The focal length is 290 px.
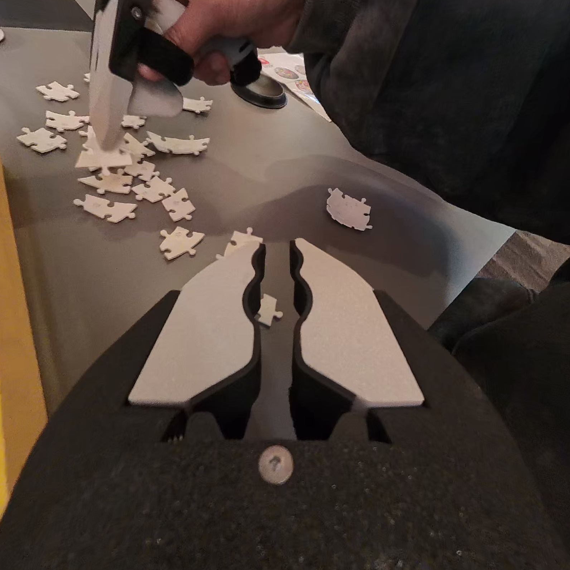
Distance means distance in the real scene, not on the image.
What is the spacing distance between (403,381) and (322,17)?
0.25m

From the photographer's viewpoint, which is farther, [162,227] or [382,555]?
[162,227]

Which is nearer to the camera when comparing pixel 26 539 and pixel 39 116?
pixel 26 539

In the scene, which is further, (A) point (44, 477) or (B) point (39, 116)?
(B) point (39, 116)

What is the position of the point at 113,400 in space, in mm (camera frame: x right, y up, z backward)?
(-38, -25, -64)

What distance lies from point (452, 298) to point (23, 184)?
423 millimetres

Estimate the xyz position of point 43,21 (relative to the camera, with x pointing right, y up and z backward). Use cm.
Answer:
(-32.5, 35.5, -35.5)

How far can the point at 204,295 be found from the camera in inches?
3.64

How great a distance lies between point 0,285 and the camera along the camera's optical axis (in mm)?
116

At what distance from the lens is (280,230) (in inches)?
11.66

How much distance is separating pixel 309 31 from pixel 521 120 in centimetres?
17.7

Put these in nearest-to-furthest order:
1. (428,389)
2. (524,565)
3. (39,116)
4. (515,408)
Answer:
(524,565), (428,389), (515,408), (39,116)

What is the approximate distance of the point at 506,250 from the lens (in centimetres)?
173.6

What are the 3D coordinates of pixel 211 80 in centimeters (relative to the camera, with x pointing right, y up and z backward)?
(-6.5, 18.0, -23.8)

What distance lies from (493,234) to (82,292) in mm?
507

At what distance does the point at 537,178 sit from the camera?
240 millimetres

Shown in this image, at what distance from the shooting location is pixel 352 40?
19.6cm

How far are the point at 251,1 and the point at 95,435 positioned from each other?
260 millimetres

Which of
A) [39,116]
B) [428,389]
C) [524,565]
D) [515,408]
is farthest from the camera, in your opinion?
[39,116]

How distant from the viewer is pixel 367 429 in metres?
0.07

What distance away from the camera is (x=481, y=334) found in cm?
29.9

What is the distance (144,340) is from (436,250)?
1.202 feet

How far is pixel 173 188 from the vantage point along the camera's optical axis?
0.901 feet
